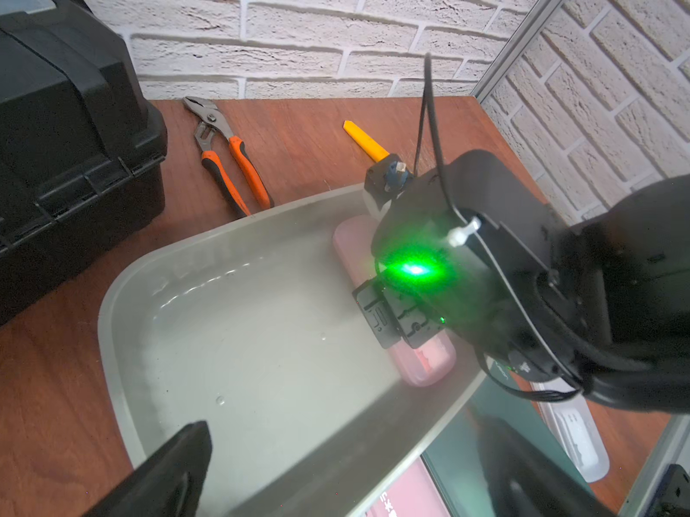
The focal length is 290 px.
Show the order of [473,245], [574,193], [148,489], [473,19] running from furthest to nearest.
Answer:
[574,193] → [473,19] → [473,245] → [148,489]

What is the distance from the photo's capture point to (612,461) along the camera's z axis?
1.289 ft

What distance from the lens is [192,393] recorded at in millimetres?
261

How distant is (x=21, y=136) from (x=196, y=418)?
0.733 ft

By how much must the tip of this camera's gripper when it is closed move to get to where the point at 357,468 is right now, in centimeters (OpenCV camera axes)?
(1.0, 12.5, 16.3)

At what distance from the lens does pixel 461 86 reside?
69.5 cm

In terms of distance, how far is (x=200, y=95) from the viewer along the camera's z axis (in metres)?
0.429

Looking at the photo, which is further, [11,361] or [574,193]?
[574,193]

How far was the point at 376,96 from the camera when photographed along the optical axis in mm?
596

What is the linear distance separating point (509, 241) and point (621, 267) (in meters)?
0.055

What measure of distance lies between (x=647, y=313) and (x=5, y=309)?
0.410 m

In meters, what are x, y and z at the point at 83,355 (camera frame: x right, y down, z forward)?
(-0.229, 0.080, 0.253)

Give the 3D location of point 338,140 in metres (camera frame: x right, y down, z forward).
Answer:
(-0.011, -0.182, 0.483)

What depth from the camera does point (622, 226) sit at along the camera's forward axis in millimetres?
134

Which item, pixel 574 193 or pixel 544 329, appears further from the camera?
pixel 574 193

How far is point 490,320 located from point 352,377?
198 millimetres

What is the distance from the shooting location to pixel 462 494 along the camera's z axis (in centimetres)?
29.4

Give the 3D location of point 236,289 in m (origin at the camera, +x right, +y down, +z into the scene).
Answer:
(-0.117, 0.032, 0.313)

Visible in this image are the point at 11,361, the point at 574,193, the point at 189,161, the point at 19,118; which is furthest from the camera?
the point at 574,193

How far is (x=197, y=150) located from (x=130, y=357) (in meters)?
0.254

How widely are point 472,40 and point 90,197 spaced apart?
69.3 centimetres

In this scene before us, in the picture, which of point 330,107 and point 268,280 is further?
point 330,107

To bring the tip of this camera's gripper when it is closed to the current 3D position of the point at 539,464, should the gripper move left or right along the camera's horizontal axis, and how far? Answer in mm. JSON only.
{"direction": "right", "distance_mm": 47}

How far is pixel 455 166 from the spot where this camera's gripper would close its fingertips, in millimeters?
119

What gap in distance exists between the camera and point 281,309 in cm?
32.0

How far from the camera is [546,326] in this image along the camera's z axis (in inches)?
5.33

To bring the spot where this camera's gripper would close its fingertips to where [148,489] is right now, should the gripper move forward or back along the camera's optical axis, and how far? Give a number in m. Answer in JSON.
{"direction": "back", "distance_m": 0.030}
